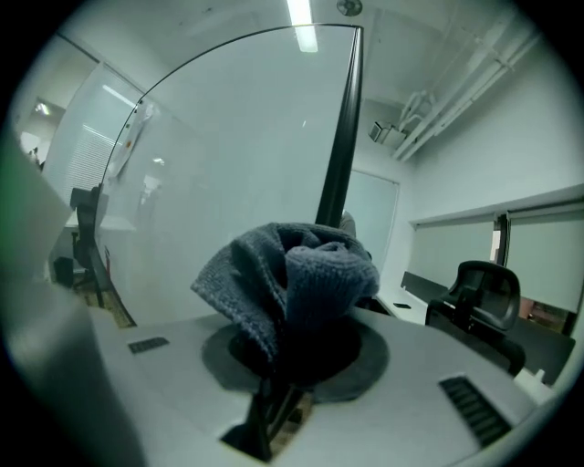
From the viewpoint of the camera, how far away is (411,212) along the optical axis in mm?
1813

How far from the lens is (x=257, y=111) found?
155mm

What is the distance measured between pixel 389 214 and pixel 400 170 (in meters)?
0.844

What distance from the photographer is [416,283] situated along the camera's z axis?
1154 mm

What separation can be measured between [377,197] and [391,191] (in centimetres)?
28.0

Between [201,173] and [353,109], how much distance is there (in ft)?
0.715

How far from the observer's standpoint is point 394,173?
190.1cm

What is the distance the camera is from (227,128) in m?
0.160

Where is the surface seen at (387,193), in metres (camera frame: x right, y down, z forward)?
(1.453, -0.632, 1.912)

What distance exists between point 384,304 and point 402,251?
4.324 ft

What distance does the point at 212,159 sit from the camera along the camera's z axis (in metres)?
0.163

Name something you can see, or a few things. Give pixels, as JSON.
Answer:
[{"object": "black frame bar", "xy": [341, 138]}, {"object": "cloth", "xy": [292, 275]}]

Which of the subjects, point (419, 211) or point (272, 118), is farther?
point (419, 211)

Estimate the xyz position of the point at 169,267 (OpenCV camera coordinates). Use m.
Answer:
(-0.194, 0.052, 0.165)

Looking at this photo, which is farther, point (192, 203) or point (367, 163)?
point (367, 163)

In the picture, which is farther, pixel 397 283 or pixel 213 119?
pixel 397 283

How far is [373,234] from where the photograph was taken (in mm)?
1916

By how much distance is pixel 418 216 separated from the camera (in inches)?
66.70
